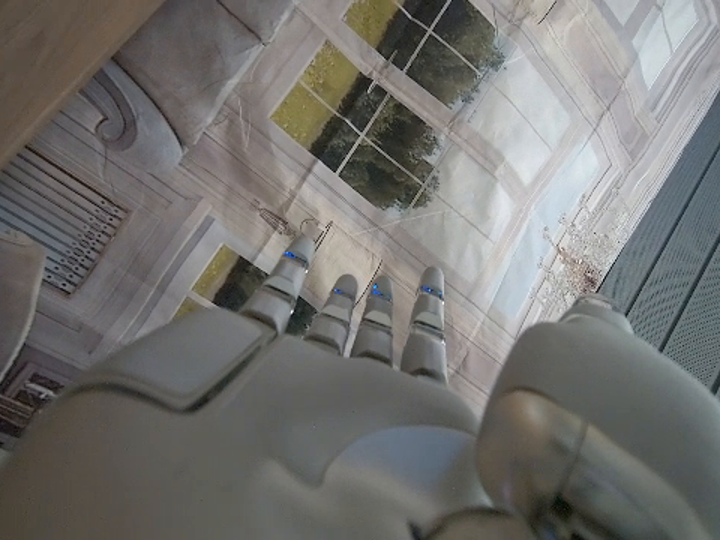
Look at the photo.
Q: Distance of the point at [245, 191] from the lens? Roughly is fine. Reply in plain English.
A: 56 cm.
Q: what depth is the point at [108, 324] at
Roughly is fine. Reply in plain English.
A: 53 cm from the camera.
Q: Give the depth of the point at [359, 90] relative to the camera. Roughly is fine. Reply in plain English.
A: It's about 56 cm away.
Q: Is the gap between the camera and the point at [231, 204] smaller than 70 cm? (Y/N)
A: Y
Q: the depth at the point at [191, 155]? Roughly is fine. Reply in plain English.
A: Maybe 54 cm.
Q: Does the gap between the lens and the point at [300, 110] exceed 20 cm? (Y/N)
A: Y
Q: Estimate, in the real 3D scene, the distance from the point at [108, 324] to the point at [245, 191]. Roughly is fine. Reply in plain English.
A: About 27 cm, straight-line.
